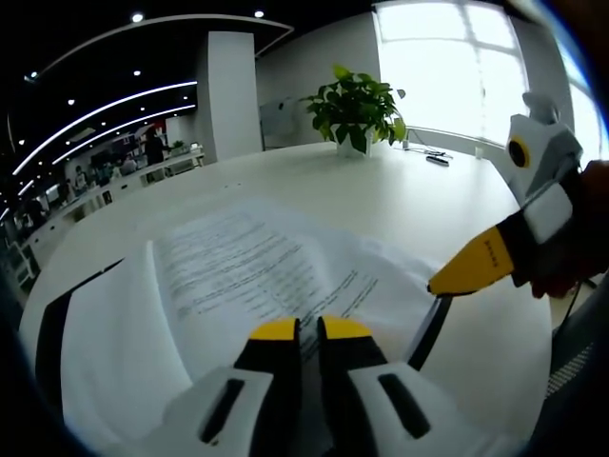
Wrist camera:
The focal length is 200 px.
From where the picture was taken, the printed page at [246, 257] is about 7.3 inches away.
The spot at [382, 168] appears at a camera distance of 20.4 inches.
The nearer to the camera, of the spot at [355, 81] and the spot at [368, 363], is the spot at [368, 363].
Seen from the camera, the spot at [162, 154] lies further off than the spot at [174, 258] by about 120.0 inches.
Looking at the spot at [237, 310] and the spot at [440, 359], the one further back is the spot at [237, 310].
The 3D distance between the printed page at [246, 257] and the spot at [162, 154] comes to 180.1 inches.
